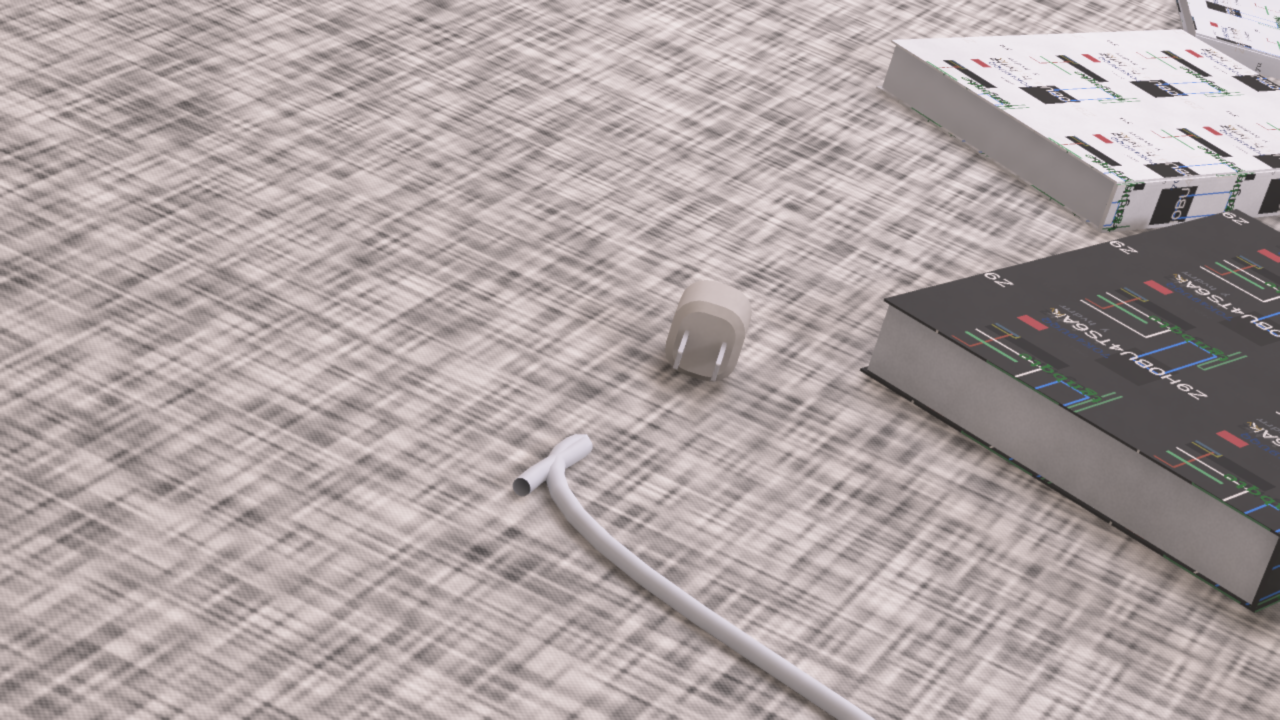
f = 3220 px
### Not the pixel distance, the real one: how far is the book @ 1104,120 from the plug @ 708,330? Roughly is fine.
Roughly 0.35 m in a straight line.

### I'm trying to tell which is farther from the camera, the book @ 1104,120 or the plug @ 708,330.
The book.

### How far does the surface at 789,59 lie from the point of view of this shot? Roughly is fine.
1.36 m, roughly.

### Depth reading at the surface at 830,325? Roughly is fine.
That's 1.12 m.

### what is distance of the surface at 358,498 to the camera
Roughly is fine.
0.91 m or so.

### Is the surface at 1084,15 set back farther from the camera than the surface at 522,307? (yes/no)
Yes.

### The surface at 830,325 and the surface at 270,82: distance? Roughly is fine.
Roughly 0.23 m in a straight line.

